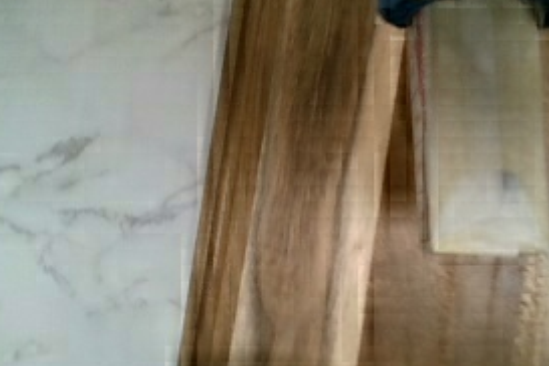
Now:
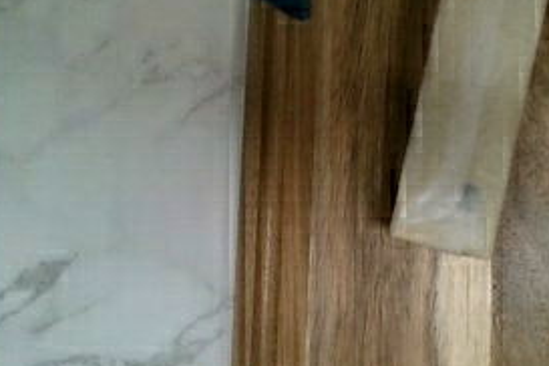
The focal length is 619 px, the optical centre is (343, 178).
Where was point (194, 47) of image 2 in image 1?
out of view
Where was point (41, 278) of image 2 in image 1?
[70, 149]
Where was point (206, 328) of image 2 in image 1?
[185, 197]
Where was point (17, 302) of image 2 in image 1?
[50, 165]
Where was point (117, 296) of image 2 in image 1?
[124, 167]
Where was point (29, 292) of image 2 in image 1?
[60, 159]
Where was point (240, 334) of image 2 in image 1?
[207, 199]
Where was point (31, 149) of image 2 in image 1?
[72, 55]
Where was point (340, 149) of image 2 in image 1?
[291, 76]
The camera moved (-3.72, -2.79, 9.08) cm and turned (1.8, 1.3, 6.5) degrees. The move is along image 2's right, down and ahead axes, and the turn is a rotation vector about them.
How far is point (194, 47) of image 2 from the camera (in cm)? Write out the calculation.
In image 1: out of view, so can't triangulate
Estimated depth ≈ 24.4 cm
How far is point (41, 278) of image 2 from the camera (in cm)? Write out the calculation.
In image 1: (70, 149)
Lens distortion: small
Corrected for the turn = (70, 149) rotated by (-1.8, -1.3, -6.5) degrees = (53, 200)
Shift in y = 200 - 278 = -78 px
Pixels from centre = 200 - 178 = 22 px
Depth = (focal length * move down - pixels from centre * move ahead) / shift = (619 * (-2.79) - 22 * 9.08) / (-78) = (-1727.01 - 199.76) / (-78) = -1926.77 / (-78) = 24.7 cm
